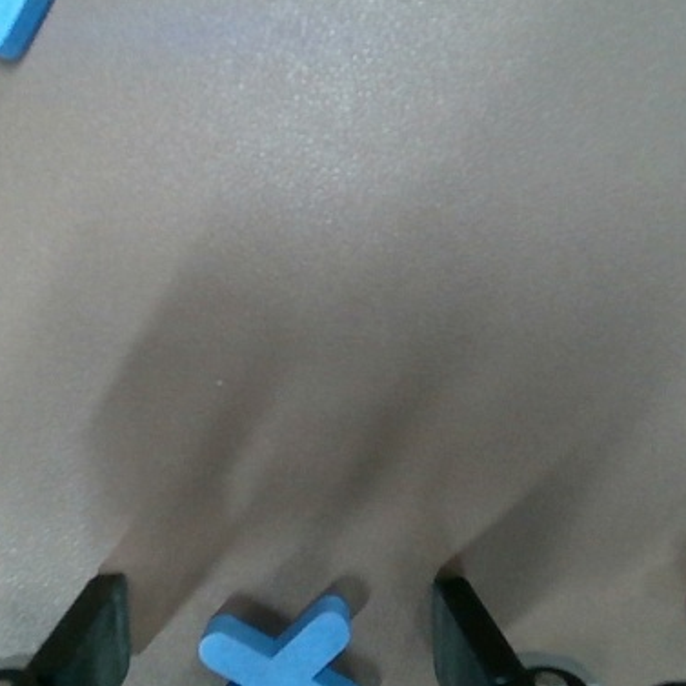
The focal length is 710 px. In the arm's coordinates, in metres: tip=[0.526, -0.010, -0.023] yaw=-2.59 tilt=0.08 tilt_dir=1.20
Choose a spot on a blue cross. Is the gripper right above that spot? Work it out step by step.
Blue cross: pixel (277, 674)
Going straight down, the gripper lands at: (281, 601)
Gap right in the picture ≈ 0.002 m
Gap up in the picture ≈ -0.003 m
Picture right, in the arm's axes = (cos(yaw), sin(yaw)) = (cos(-2.59), sin(-2.59)) = (-0.852, -0.524)
Picture up, in the arm's axes = (-sin(yaw), cos(yaw)) = (0.524, -0.852)
Move = gap right · picture right + gap up · picture up = 0.002 · (-0.852, -0.524) + (-0.003) · (0.524, -0.852) = (-0.003, 0.002) m
Goal = tip + move = (0.526, -0.010) + (-0.003, 0.002) = (0.523, -0.008) m
Length of the move = √((-0.003)² + 0.002²) = 0.004 m
Lined up (within 0.02 m)? 0.004 < 0.02, so yes
